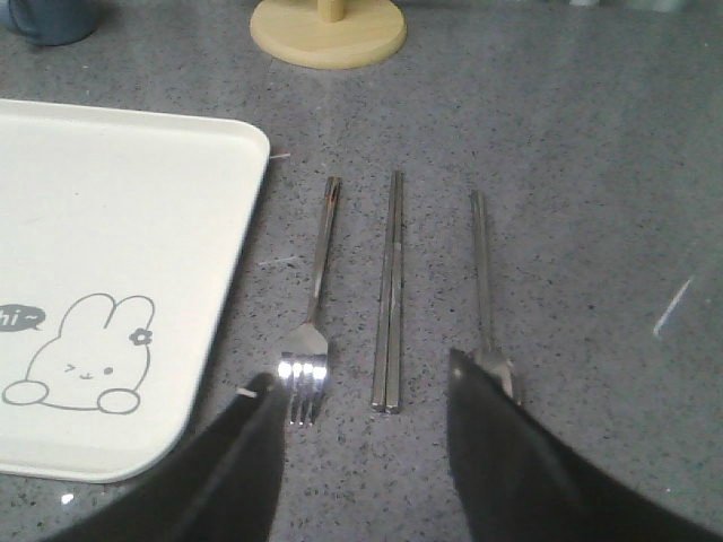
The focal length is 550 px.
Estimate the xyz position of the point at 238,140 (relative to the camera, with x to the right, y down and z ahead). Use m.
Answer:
(-0.088, -0.087, 0.413)

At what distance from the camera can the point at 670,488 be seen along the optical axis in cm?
26.1

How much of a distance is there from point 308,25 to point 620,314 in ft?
1.229

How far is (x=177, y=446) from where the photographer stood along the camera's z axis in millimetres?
265

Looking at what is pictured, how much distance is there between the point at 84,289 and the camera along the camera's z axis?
1.052 feet

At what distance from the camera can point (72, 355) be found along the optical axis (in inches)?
11.52

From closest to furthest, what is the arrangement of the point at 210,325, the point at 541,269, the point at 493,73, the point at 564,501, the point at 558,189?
1. the point at 564,501
2. the point at 210,325
3. the point at 541,269
4. the point at 558,189
5. the point at 493,73

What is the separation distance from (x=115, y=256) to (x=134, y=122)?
13.1 centimetres

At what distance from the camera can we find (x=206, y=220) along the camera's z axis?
361 millimetres

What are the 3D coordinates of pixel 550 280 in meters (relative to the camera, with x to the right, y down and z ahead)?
(0.118, 0.014, 0.342)

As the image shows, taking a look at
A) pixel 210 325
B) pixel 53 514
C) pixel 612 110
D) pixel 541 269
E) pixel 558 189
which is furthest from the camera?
pixel 612 110

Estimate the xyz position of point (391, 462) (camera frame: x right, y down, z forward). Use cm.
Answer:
(1.6, 9.7, 26.4)

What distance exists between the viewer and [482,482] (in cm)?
9.1

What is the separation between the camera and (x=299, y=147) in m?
0.419

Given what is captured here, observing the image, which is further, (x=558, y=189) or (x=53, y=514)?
(x=558, y=189)

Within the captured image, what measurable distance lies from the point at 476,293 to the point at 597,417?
0.092 meters

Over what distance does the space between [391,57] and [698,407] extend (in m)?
0.374

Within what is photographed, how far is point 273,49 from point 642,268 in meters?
0.352

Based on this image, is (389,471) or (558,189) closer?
(389,471)

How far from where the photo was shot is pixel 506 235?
14.44 inches

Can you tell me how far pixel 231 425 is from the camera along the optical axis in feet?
0.292

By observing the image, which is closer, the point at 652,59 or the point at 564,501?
the point at 564,501

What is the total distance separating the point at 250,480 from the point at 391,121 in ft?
1.282
